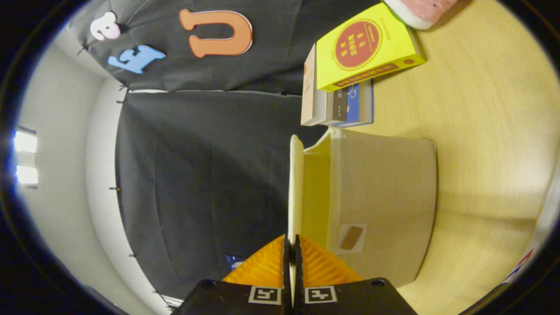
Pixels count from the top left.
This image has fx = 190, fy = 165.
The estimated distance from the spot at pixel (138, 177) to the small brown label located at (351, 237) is 1.327 meters.
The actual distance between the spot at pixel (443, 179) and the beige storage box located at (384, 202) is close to 0.117 meters.
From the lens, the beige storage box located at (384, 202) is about 0.169 meters away.
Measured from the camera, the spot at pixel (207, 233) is 0.983 meters away.
